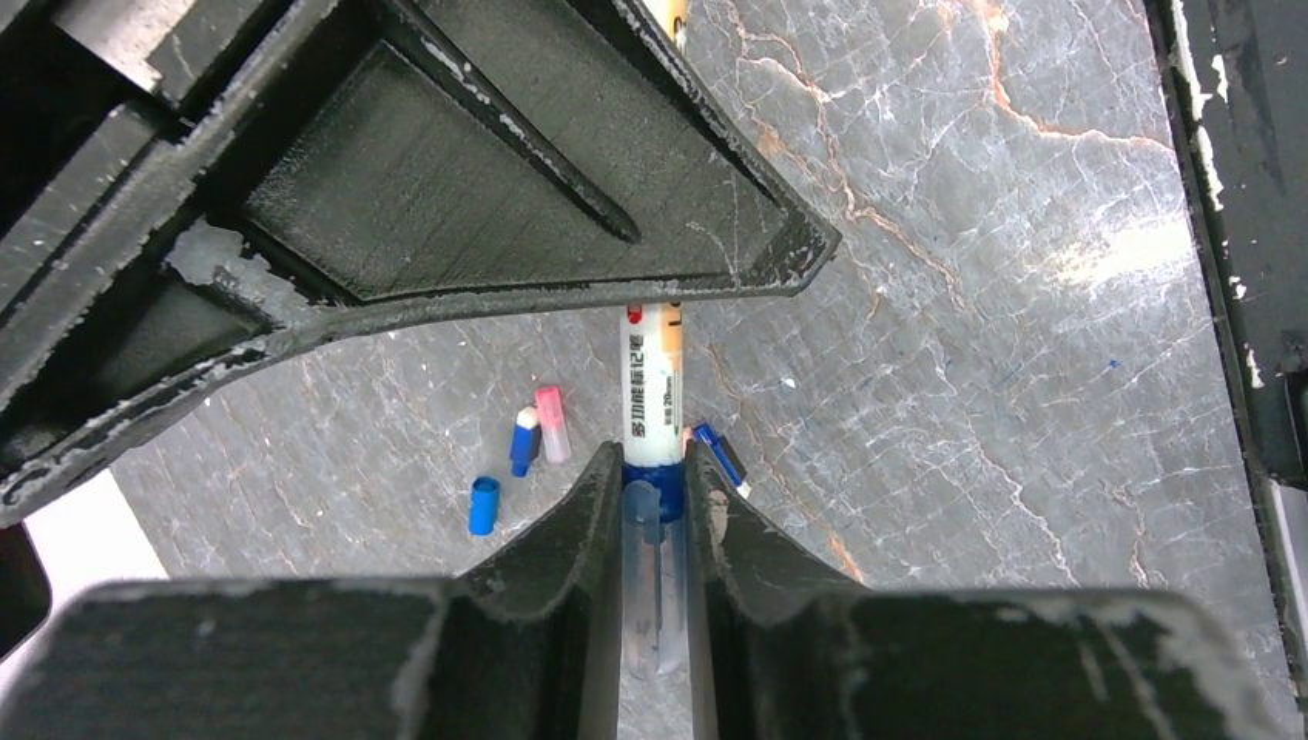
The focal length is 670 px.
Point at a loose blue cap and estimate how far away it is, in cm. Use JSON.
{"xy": [485, 503], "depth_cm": 37.8}
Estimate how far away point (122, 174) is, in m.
0.070
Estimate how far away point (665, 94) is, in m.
0.101
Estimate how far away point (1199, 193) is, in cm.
23.5
